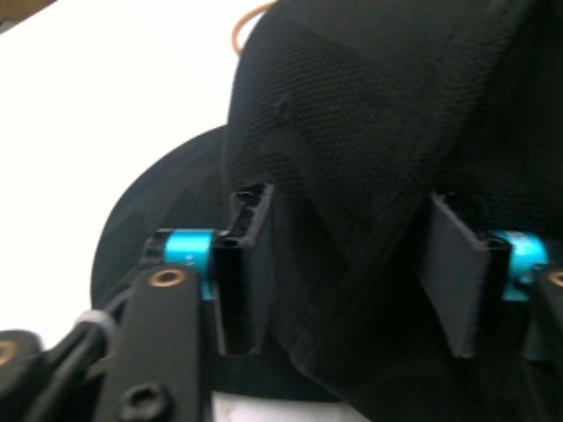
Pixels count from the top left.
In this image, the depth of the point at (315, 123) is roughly 11.5 centimeters.
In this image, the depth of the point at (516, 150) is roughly 9.3 centimeters.
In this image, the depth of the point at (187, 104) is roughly 30.1 centimeters.
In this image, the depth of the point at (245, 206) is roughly 9.5 centimeters.
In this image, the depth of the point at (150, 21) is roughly 41.7 centimeters.
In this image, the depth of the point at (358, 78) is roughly 10.5 centimeters.
